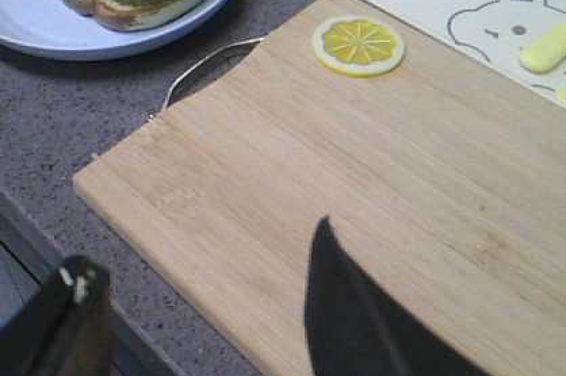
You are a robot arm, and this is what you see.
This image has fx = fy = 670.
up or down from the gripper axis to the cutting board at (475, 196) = Down.
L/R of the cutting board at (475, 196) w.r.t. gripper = Right.
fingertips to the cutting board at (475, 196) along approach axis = 220 mm.
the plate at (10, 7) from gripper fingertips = 410 mm.
